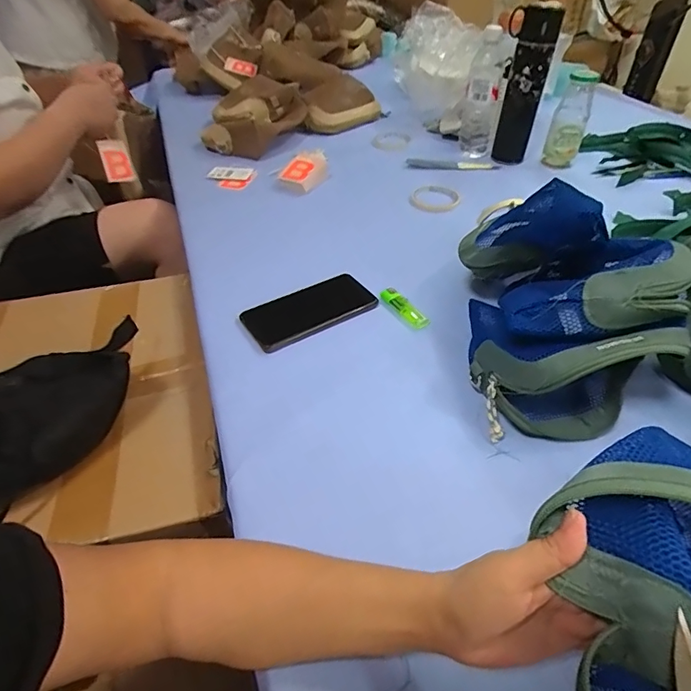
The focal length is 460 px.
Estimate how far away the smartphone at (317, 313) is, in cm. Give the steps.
Edges: (252, 337), (365, 287)
True size parallel to the image plane ≈ 16.0 cm
Size in pixels = √((365 - 252)² + (337 - 287)²) = 124 px
Depth = focal length · true size / size in pixels = 460 · 16.0 / 124 = 59.4 cm
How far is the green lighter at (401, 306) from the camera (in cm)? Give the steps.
Edges: (383, 289), (424, 327)
True size parallel to the image plane ≈ 7.2 cm
Size in pixels = √((424 - 383)² + (327 - 289)²) = 56 px
Depth = focal length · true size / size in pixels = 460 · 7.2 / 56 = 59.1 cm
